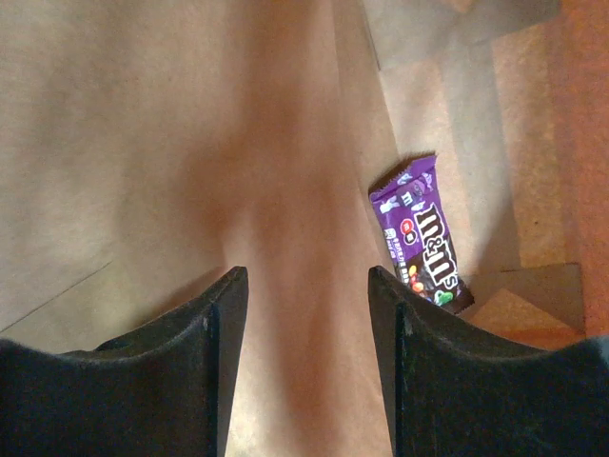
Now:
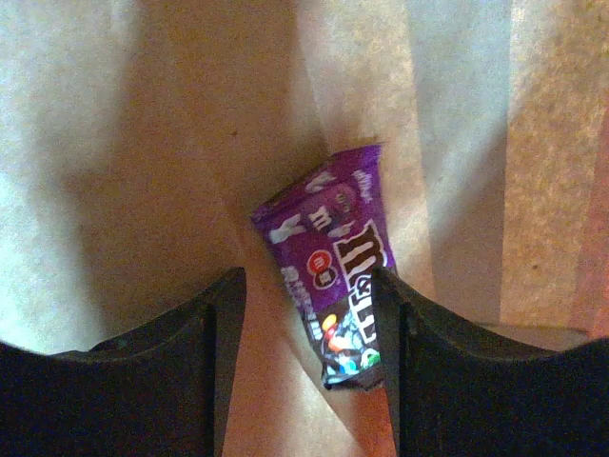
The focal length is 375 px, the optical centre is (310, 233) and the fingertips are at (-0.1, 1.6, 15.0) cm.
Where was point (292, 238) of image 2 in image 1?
[392, 210]
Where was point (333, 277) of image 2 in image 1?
[414, 237]
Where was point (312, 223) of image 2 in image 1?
[403, 201]
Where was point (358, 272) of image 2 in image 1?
[428, 235]
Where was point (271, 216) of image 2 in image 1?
[381, 197]
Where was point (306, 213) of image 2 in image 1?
[399, 195]
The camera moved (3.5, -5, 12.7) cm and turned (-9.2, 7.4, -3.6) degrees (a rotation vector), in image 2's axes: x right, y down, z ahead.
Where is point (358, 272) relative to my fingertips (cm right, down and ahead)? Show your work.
Match in image 1: (428, 235)
Lens distortion: small
Corrected for the turn = (428, 235) rotated by (9.2, -7.4, 3.6) degrees = (379, 181)
Disparity in y = 181 - 272 = -91 px
Pixels from centre = 181 - 233 = -52 px
Depth = (focal length · move down - pixels from centre · move ahead) / disparity = (375 · (-5) - (-52) · 12.7) / (-91) = (-1875 - (-660.4)) / (-91) = -1214.6 / (-91) = 13.3 cm
Right of the camera = (x - centre x) · depth / focal length = (358 - 310) · 13.3 / 375 = 1.7 cm
Down from the camera = (y - centre y) · depth / focal length = (272 - 233) · 13.3 / 375 = 1.4 cm
From the fingertips = (right, down, depth) - fingertips = (1.7, 1.4, 13.3) - (-0.1, 1.6, 15.0) = (1.8, -0.2, -1.7) cm
Would closing now pinch that exact spot? maybe
